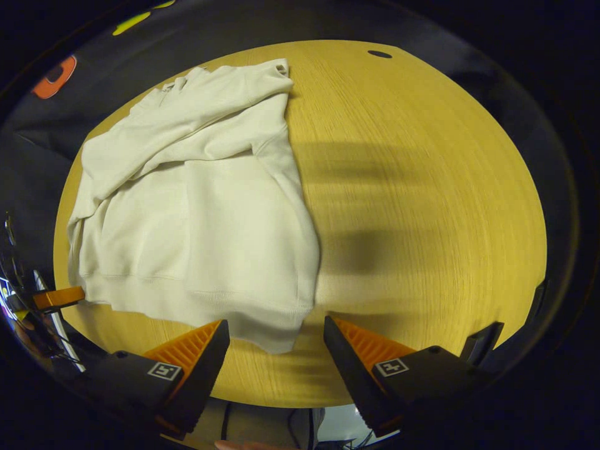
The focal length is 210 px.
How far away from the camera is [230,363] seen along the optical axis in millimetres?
145

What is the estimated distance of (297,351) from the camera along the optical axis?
0.145 meters

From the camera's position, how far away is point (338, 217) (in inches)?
6.83

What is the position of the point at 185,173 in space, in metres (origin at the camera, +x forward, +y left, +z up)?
(0.193, 0.127, 0.068)

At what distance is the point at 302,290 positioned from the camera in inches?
6.00

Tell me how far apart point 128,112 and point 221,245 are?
569 millimetres

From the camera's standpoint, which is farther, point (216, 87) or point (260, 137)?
point (216, 87)

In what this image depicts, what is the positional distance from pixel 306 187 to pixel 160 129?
224mm

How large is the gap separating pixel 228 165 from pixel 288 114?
109 millimetres

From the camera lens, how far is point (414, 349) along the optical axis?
0.132 meters

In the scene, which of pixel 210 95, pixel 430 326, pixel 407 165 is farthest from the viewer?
pixel 210 95

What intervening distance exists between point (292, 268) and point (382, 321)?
9.7 centimetres

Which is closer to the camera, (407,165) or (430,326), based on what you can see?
(430,326)

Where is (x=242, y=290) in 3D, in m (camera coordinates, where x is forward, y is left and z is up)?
(0.155, 0.047, -0.062)

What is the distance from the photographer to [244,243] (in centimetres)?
16.6

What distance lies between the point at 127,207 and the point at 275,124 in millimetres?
224

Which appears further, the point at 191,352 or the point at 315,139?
the point at 315,139

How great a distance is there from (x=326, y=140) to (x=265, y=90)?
119 mm

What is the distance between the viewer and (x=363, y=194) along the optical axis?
0.578ft

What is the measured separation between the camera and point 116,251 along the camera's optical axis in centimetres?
17.3

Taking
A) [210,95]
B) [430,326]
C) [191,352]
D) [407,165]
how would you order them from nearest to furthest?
[191,352]
[430,326]
[407,165]
[210,95]

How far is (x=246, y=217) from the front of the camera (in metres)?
0.173

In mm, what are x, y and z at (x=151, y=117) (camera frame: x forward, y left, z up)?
(255, 278, 245)
